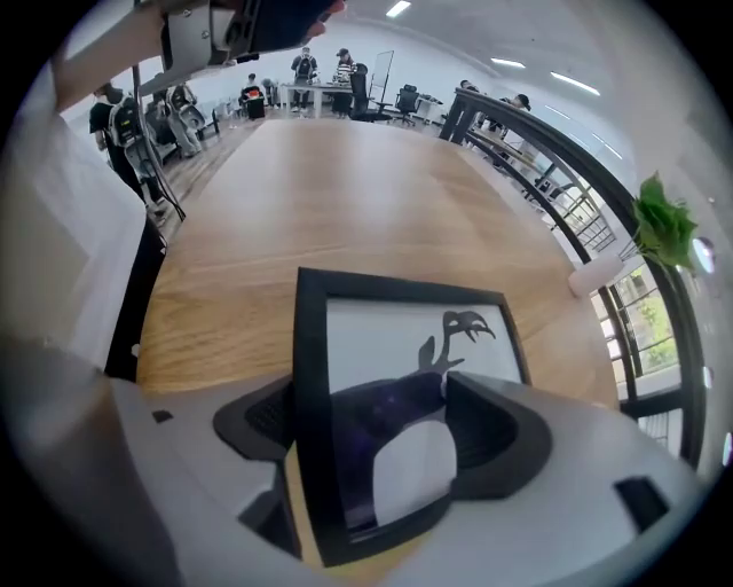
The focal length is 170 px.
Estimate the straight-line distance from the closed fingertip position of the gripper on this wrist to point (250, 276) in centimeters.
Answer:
12.6

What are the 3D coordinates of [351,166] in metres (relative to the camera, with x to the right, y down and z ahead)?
(-0.034, -0.214, 0.266)

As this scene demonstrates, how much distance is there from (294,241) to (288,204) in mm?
66

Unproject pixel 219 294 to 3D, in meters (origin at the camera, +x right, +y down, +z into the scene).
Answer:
(-0.135, 0.004, 0.126)

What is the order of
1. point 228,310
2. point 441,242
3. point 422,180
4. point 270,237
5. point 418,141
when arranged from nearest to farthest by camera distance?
point 228,310
point 270,237
point 441,242
point 422,180
point 418,141

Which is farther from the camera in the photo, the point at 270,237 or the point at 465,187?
the point at 465,187

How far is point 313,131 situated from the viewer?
0.34 m

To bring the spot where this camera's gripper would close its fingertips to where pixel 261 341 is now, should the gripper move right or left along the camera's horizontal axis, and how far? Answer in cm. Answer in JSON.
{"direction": "left", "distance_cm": 7.7}

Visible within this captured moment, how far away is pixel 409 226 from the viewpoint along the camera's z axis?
0.703 feet

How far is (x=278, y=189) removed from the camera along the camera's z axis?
204 mm

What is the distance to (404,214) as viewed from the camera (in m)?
0.22

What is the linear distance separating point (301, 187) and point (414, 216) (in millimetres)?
163

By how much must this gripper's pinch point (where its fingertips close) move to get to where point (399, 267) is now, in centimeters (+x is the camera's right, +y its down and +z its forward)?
(3.7, -7.5, 7.1)

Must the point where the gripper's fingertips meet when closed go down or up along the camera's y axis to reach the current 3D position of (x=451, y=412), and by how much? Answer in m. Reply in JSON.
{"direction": "down", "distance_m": 0.027}

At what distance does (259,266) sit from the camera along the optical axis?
0.15m

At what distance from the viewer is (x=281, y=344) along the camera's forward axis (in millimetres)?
121

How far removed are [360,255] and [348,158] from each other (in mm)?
240

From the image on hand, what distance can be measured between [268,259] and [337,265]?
0.07 metres

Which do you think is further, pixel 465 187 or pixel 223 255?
pixel 465 187

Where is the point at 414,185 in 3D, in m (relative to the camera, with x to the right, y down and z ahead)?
(0.077, -0.185, 0.276)

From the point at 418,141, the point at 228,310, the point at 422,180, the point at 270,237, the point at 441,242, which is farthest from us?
the point at 418,141

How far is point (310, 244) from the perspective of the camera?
0.17 m

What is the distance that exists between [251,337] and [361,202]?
20.2 cm

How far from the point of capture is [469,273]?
0.20 m

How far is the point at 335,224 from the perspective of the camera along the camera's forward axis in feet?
0.62

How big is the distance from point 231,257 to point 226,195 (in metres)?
0.12

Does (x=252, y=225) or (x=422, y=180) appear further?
(x=422, y=180)
